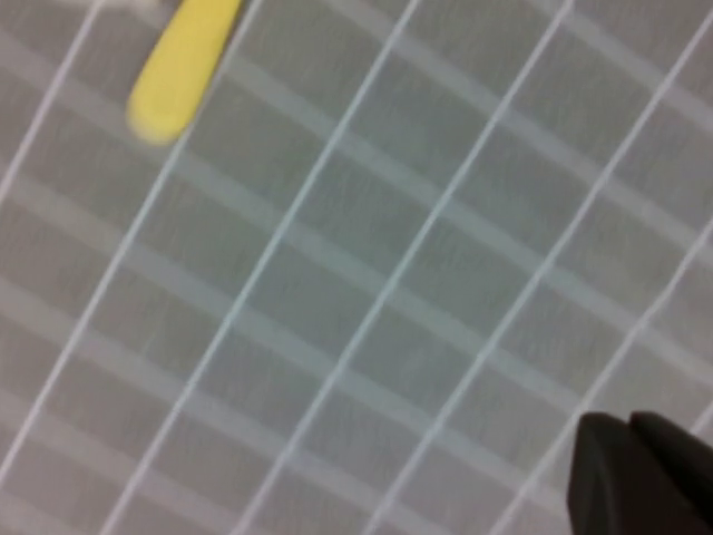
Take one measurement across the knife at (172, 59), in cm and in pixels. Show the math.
Real size: about 2.3 cm
Edges: (152, 50), (210, 77)
Size in the image = sqrt((210 - 152)^2 + (77 - 50)^2) = 64 px
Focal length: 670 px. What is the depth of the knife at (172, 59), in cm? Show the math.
Distance = focal length * real size / size in the image = 670 * 2.3 / 64 = 24.1 cm
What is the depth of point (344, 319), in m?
0.282
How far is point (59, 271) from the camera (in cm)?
26.9
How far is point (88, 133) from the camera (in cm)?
25.8
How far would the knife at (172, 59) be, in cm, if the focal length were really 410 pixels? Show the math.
Distance = focal length * real size / size in the image = 410 * 2.3 / 64 = 14.7 cm
